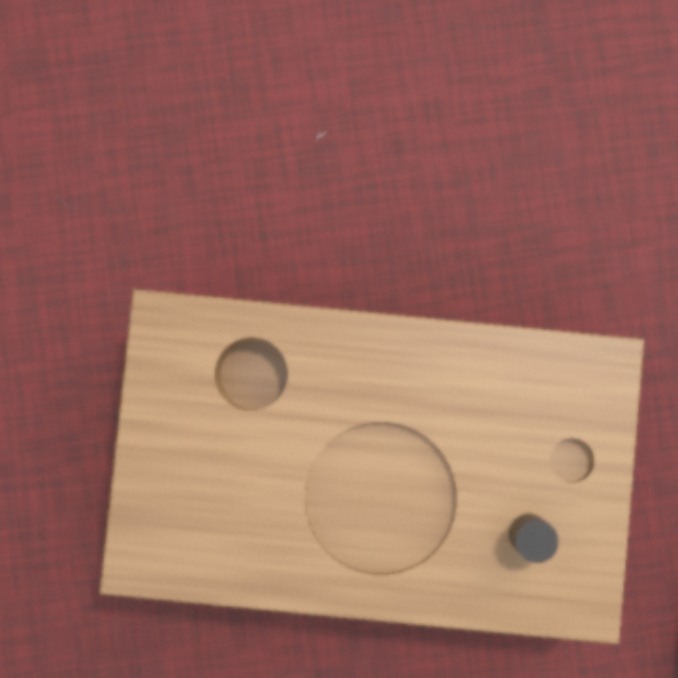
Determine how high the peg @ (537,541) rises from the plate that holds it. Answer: 0.012 m
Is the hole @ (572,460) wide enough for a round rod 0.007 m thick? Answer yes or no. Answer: Yes
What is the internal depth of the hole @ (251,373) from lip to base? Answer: 0.011 m
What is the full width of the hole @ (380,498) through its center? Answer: 0.038 m
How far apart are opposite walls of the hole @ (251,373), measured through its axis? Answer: 0.018 m
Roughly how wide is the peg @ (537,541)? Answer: 0.010 m
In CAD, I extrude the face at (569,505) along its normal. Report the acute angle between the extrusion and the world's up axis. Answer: 0 deg
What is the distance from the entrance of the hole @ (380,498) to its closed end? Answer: 0.003 m
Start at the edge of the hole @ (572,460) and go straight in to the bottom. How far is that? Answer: 0.004 m
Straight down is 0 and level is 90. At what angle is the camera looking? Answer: 3 deg
